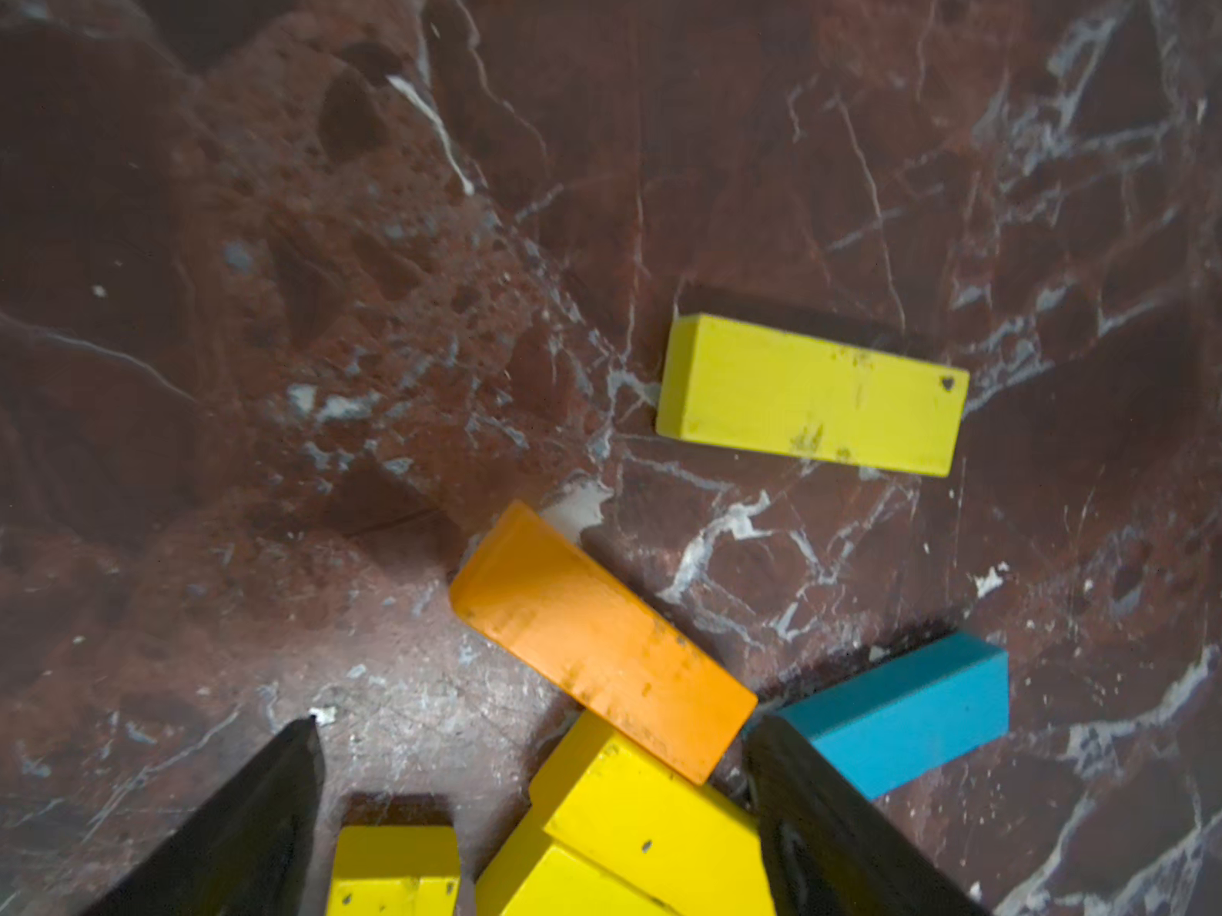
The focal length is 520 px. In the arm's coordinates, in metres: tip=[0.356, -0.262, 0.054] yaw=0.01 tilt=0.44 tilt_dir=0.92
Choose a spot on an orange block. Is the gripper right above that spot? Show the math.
Orange block: pixel (536, 596)
Spot straight below the gripper: (501, 660)
Offset right in the image ≈ 0.009 m
Offset up in the image ≈ 0.015 m
Image right, in the arm's axes = (cos(yaw), sin(yaw)) = (cos(0.01), sin(0.01)) = (1.000, 0.010)
Image up, in the arm's axes = (-sin(yaw), cos(yaw)) = (-0.010, 1.000)
Move = offset right × image right + offset up × image up = 0.009 × (1.000, 0.010) + 0.015 × (-0.010, 1.000) = (0.009, 0.015) m
New position = tip + move = (0.356, -0.262) + (0.009, 0.015) = (0.365, -0.247) m
Length of the move = √(0.009² + 0.015²) = 0.017 m
Lined up (within 0.02 m)? 0.017 < 0.02, so yes
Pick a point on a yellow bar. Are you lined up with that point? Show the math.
Yellow bar: pixel (762, 388)
Spot straight below the gripper: (501, 660)
Offset right in the image ≈ 0.068 m
Offset up in the image ≈ 0.060 m
Image right, in the arm's axes = (cos(yaw), sin(yaw)) = (cos(0.01), sin(0.01)) = (1.000, 0.010)
Image up, in the arm's axes = (-sin(yaw), cos(yaw)) = (-0.010, 1.000)
Move = offset right × image right + offset up × image up = 0.068 × (1.000, 0.010) + 0.060 × (-0.010, 1.000) = (0.067, 0.061) m
New position = tip + move = (0.356, -0.262) + (0.067, 0.061) = (0.423, -0.201) m
Length of the move = √(0.067² + 0.061²) = 0.091 m
Lined up (within 0.02 m)? 0.091 ≥ 0.02, so no
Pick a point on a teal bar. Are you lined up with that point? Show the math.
Teal bar: pixel (921, 709)
Spot straight below the gripper: (501, 660)
Offset right in the image ≈ 0.132 m
Offset up in the image ≈ -0.032 m
Image right, in the arm's axes = (cos(yaw), sin(yaw)) = (cos(0.01), sin(0.01)) = (1.000, 0.010)
Image up, in the arm's axes = (-sin(yaw), cos(yaw)) = (-0.010, 1.000)
Move = offset right × image right + offset up × image up = 0.132 × (1.000, 0.010) + (-0.032) × (-0.010, 1.000) = (0.132, -0.031) m
New position = tip + move = (0.356, -0.262) + (0.132, -0.031) = (0.488, -0.293) m
Length of the move = √(0.132² + (-0.031)²) = 0.136 m
Lined up (within 0.02 m)? 0.136 ≥ 0.02, so no
